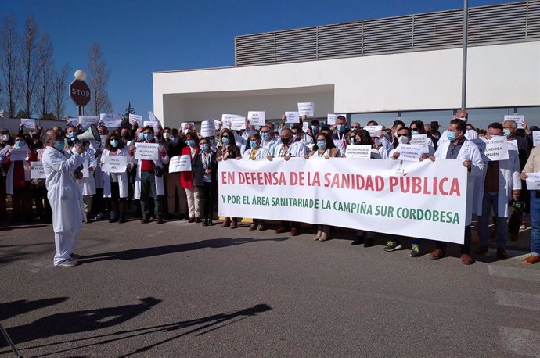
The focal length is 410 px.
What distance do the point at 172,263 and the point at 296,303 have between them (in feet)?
8.23

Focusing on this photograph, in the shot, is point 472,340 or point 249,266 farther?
point 249,266

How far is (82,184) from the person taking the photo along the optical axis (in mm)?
10141

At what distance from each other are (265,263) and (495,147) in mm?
4028

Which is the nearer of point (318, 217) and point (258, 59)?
point (318, 217)

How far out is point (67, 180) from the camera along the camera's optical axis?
6402 millimetres

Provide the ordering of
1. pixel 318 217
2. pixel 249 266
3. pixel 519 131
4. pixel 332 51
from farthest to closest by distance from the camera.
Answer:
pixel 332 51
pixel 519 131
pixel 318 217
pixel 249 266

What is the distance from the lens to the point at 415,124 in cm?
837

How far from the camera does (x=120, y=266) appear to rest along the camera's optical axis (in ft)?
20.7

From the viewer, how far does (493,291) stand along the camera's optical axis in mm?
5152

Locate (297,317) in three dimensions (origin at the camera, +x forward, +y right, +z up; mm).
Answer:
(4320, 289, -1447)

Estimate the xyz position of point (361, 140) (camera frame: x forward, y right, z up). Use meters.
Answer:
(7.51, 1.66, 0.70)

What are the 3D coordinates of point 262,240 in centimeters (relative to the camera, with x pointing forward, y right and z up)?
(791, -14, -117)

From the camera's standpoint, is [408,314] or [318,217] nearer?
[408,314]

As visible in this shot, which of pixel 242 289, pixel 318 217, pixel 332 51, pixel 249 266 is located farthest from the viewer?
pixel 332 51

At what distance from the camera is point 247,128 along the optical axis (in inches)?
456

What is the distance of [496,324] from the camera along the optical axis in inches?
164

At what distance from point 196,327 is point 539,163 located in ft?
18.2

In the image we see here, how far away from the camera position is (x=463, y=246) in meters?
6.46

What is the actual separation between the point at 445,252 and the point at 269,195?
3432 millimetres

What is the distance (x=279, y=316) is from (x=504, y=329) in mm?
2217

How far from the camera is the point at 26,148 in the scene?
10.3 meters

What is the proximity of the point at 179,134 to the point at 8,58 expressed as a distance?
29475mm
